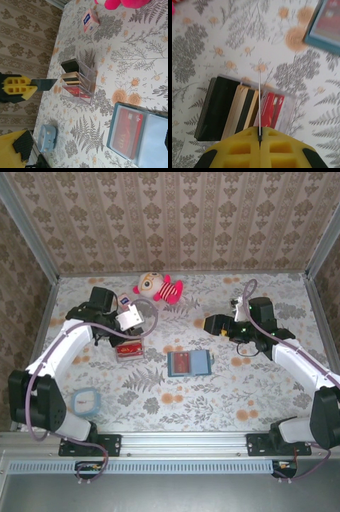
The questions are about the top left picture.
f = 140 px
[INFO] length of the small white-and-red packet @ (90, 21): 8.0 cm.
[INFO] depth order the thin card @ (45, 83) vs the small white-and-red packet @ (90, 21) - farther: The small white-and-red packet.
